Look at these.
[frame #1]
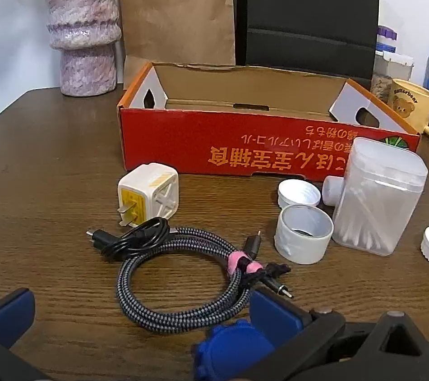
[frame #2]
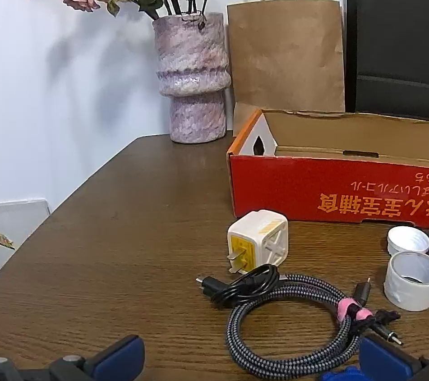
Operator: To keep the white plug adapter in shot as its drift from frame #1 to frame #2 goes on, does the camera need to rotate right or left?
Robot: Right
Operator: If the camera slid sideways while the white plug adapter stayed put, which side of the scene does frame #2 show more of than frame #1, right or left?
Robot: Left
